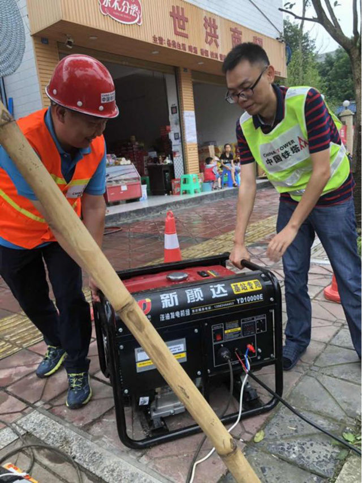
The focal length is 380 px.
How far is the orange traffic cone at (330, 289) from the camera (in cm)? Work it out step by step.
Edge pixels: (332, 274), (339, 303)
Actual size ~ 27.1 cm
Size in the image = sqrt((339 - 332)**2 + (303 - 274)**2) = 30 px
Distance from the camera = focal length * actual size / size in the image = 380 * 27.1 / 30 = 343.3 cm
